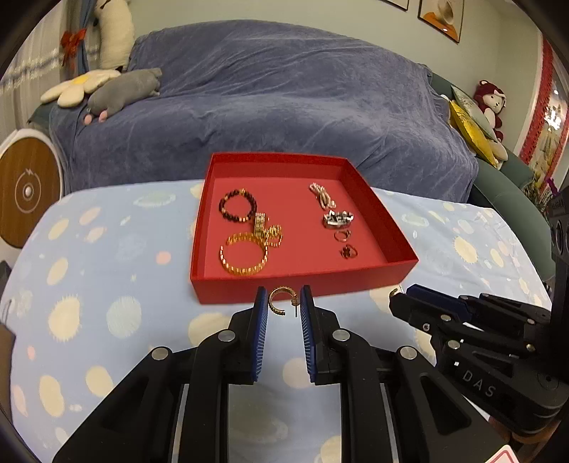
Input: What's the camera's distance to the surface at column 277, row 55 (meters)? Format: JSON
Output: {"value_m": 0.845}
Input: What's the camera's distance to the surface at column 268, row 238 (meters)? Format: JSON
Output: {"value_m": 0.279}
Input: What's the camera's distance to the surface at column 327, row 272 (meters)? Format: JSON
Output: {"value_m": 0.195}
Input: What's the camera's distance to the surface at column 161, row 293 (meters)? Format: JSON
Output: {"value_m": 0.205}
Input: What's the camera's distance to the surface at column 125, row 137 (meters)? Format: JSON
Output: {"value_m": 0.620}
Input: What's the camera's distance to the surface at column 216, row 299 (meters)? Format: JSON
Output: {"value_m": 0.198}
